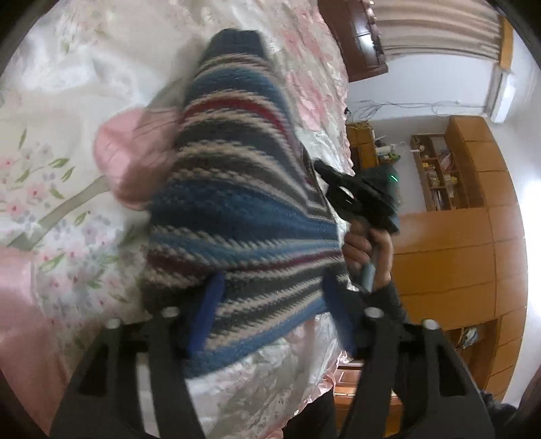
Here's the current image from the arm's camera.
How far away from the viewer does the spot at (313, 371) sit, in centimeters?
Its depth is about 27.5 centimeters.
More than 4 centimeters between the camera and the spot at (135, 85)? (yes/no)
yes
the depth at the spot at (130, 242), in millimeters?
89 millimeters or so.
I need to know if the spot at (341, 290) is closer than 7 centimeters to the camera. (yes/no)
no
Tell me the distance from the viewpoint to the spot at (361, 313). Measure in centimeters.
7.4 centimeters from the camera.
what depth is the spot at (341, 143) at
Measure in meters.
About 0.867 meters.
